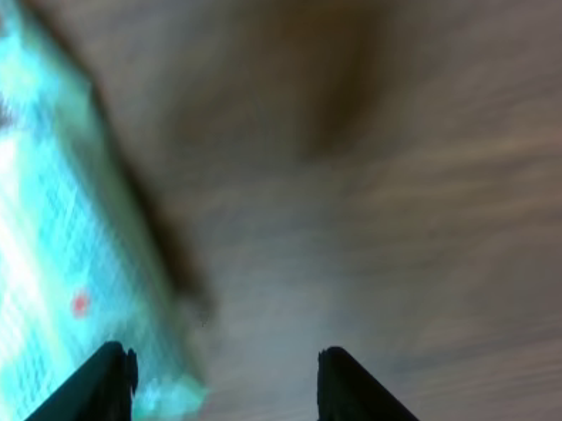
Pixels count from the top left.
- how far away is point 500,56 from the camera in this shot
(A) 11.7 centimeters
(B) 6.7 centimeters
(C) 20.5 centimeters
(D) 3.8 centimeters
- A
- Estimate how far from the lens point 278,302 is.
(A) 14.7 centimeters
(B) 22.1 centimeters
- A
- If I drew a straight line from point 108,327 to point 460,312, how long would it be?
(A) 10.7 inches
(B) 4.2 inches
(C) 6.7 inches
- B
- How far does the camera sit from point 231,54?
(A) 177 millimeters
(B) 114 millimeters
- B
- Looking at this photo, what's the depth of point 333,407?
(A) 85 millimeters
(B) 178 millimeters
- A
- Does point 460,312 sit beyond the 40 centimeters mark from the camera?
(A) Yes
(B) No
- B
